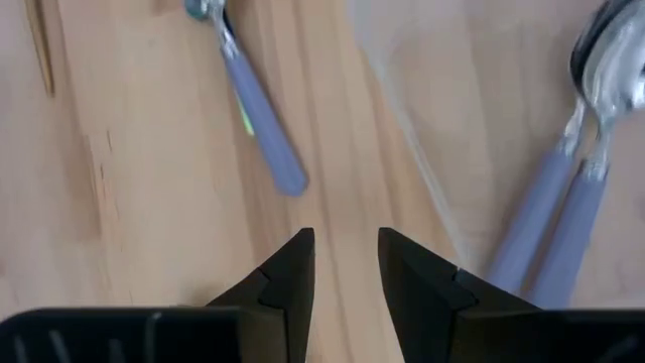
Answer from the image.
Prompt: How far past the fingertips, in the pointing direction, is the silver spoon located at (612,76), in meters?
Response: approx. 0.059 meters

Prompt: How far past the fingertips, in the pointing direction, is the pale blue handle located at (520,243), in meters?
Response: approx. 0.047 meters

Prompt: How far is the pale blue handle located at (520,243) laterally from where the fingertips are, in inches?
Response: 3.6 inches to the right

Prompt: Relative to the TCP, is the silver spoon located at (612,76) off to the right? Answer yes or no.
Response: yes

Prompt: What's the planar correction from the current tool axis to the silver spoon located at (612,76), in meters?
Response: 0.122 meters to the right, then 0.050 meters up

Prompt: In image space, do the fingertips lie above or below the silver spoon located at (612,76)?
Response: below

